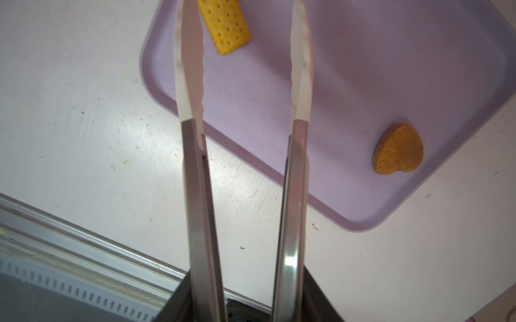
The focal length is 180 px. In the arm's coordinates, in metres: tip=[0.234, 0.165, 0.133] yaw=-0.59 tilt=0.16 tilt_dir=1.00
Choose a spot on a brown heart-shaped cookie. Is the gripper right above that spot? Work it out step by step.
Brown heart-shaped cookie: at (398, 152)
Spot straight below the gripper: (251, 172)
Offset right in the picture ≈ 0.159 m
Offset up in the picture ≈ 0.028 m
Picture right, in the arm's axes = (cos(yaw), sin(yaw)) = (cos(-0.59), sin(-0.59)) = (0.831, -0.556)
Picture up, in the arm's axes = (-sin(yaw), cos(yaw)) = (0.556, 0.831)
Move = offset right × picture right + offset up × picture up = 0.159 × (0.831, -0.556) + 0.028 × (0.556, 0.831) = (0.148, -0.065) m
Target = tip + move = (0.234, 0.165) + (0.148, -0.065) = (0.382, 0.100) m
Distance to move = √(0.148² + (-0.065)²) = 0.162 m
Lined up (within 0.02 m)? 0.162 ≥ 0.02, so no
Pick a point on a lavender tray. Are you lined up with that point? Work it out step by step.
Lavender tray: at (416, 62)
Spot straight below the gripper: (251, 172)
Offset right in the picture ≈ 0.162 m
Offset up in the picture ≈ 0.112 m
Picture right, in the arm's axes = (cos(yaw), sin(yaw)) = (cos(-0.59), sin(-0.59)) = (0.831, -0.556)
Picture up, in the arm's axes = (-sin(yaw), cos(yaw)) = (0.556, 0.831)
Move = offset right × picture right + offset up × picture up = 0.162 × (0.831, -0.556) + 0.112 × (0.556, 0.831) = (0.197, 0.003) m
Target = tip + move = (0.234, 0.165) + (0.197, 0.003) = (0.431, 0.168) m
Distance to move = √(0.197² + 0.003²) = 0.197 m
Lined up (within 0.02 m)? 0.197 ≥ 0.02, so no
